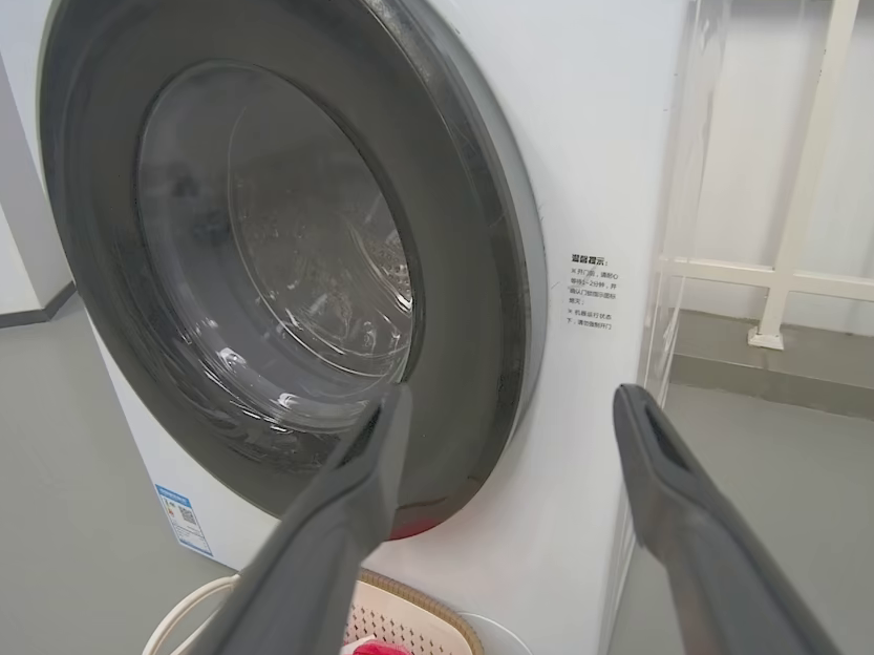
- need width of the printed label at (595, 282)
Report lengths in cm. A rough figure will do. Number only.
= 3
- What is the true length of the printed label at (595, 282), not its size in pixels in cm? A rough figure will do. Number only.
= 5
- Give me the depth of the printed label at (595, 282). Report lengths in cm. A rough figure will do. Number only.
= 31
